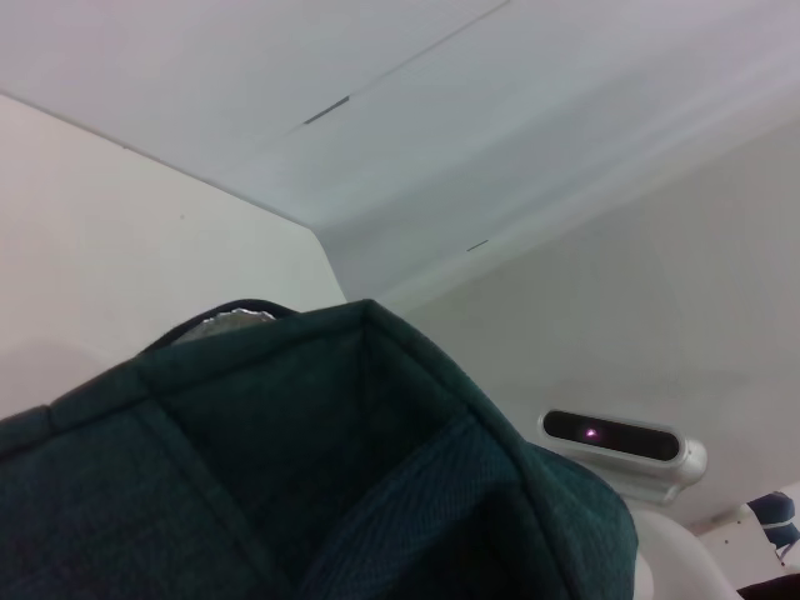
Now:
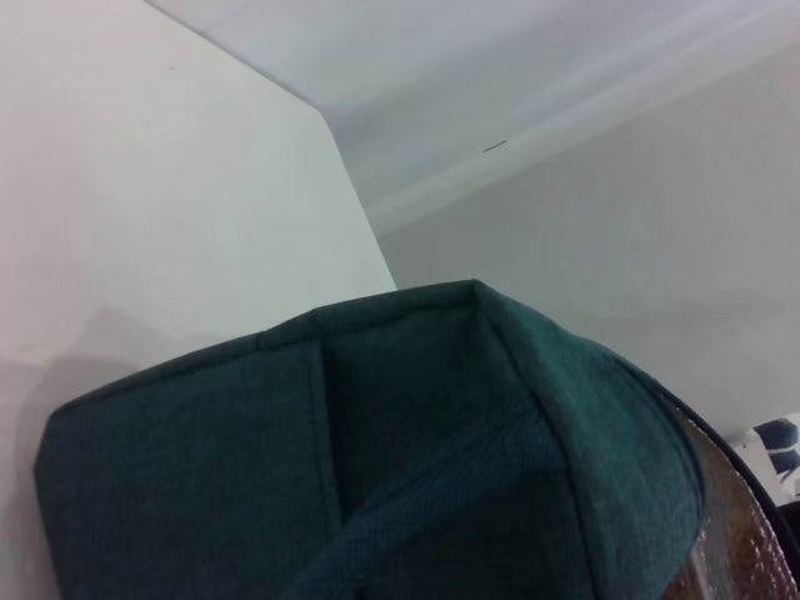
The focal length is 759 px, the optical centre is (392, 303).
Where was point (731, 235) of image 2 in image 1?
[709, 317]
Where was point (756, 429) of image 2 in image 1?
[750, 504]
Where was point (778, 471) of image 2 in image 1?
[777, 546]
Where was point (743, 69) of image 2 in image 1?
[706, 164]
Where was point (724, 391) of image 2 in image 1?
[715, 468]
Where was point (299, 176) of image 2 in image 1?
[294, 292]
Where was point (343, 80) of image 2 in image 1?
[332, 203]
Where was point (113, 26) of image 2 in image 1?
[133, 187]
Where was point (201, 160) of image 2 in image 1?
[208, 291]
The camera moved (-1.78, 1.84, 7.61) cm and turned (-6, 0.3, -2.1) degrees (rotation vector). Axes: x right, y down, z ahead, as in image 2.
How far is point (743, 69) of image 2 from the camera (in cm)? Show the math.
Match in image 1: (706, 164)
Lens distortion: small
With the camera's turn undone = (706, 164) rotated by (6, -0.3, 2.1) degrees = (715, 92)
Parallax in x = 715 - 743 = -28 px
Pixels from centre = 715 - 392 = 323 px
Depth = (focal length × move right - pixels from centre × move ahead) / parallax = (759 × (-1.78) - 323 × 7.61) / (-28) = (-1351.02 - 2458.03) / (-28) = -3809.05 / (-28) = 136.0 cm
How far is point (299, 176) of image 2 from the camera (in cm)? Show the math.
Match in image 1: (294, 292)
Lens distortion: small
With the camera's turn undone = (294, 292) rotated by (6, -0.3, 2.1) degrees = (291, 208)
Parallax in y = 208 - 176 = 32 px
Pixels from centre = 208 - 303 = -95 px
Depth = (focal length × move down - pixels from centre × move ahead) / parallax = (759 × 1.84 - (-95) × 7.61) / 32 = (1396.56 - (-722.95)) / 32 = 2119.51 / 32 = 66.2 cm
